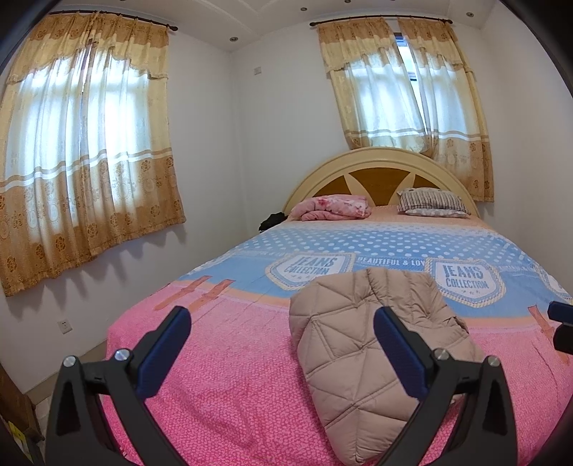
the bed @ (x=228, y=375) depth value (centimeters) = 35
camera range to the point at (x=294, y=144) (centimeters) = 208
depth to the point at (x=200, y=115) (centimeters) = 176
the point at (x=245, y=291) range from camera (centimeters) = 69
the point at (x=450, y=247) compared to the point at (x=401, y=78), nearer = point at (x=450, y=247)
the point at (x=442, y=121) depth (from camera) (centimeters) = 133
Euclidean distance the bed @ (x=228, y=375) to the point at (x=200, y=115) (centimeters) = 217
